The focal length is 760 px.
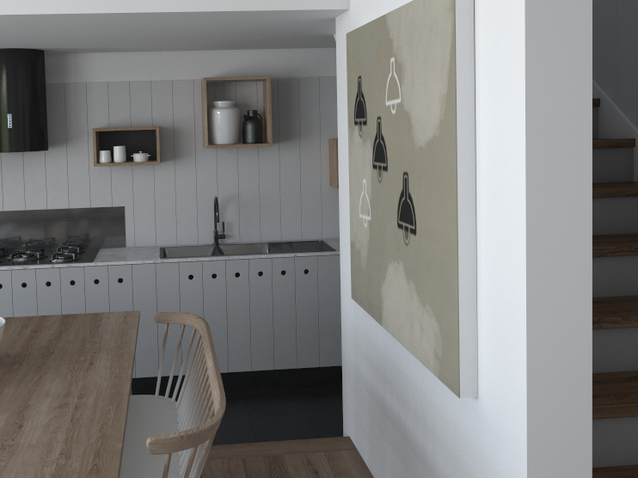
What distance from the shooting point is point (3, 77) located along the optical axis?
4.66m

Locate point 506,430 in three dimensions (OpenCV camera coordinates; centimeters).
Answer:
(50, 51, 219)

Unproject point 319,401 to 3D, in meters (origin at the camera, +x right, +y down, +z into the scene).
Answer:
(0.00, 1.02, 4.92)

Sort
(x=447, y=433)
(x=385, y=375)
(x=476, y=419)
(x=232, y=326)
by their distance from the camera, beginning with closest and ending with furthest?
(x=476, y=419) → (x=447, y=433) → (x=385, y=375) → (x=232, y=326)

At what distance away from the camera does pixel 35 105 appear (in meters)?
4.80

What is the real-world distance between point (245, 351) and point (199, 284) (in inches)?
21.3

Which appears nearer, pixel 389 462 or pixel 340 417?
pixel 389 462

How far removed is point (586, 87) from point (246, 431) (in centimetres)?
310

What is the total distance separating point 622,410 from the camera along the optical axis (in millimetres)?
2438

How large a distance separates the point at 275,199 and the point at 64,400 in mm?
3268

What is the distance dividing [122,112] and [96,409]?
3.29m

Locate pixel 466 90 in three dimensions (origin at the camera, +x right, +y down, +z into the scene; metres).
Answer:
(0.42, -0.43, 2.22)

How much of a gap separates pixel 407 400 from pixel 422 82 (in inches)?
49.5

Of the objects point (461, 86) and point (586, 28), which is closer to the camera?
point (586, 28)

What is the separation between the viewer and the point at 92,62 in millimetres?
5159

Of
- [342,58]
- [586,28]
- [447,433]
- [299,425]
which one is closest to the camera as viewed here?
[586,28]

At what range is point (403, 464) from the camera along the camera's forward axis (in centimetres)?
315

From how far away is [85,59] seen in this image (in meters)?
5.15

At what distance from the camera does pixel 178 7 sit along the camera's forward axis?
134 inches

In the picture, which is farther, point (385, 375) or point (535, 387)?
point (385, 375)

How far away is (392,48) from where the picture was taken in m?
2.76

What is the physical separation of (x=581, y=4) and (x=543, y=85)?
0.22 m

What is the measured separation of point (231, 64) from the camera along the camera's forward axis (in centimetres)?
536
